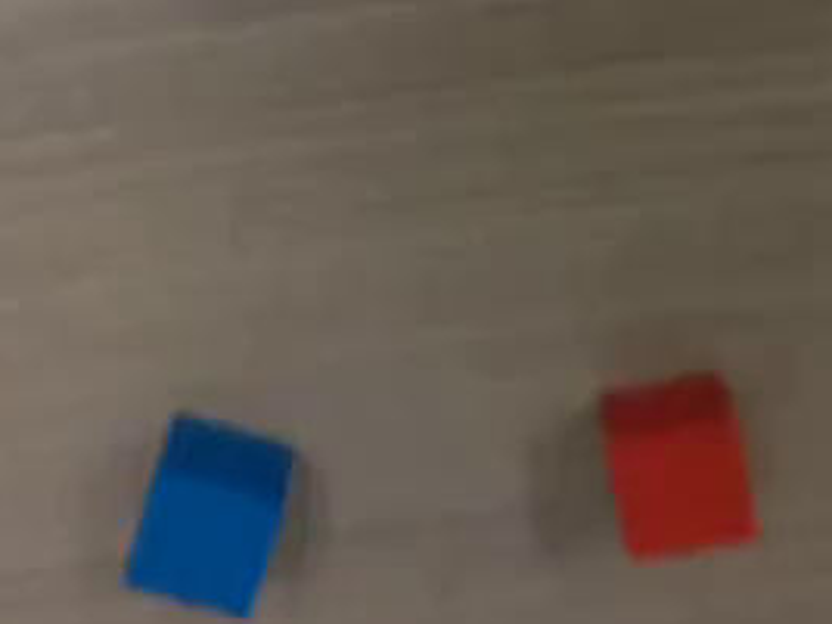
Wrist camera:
Q: In the real world, how wide is the blue cube at (212, 513)? Report lengths in inches. Round it.
A: 1 in.
Q: Quick one: is the red cube at (669, 433) under 0.4 in wide? Reply YES or NO.
A: NO.
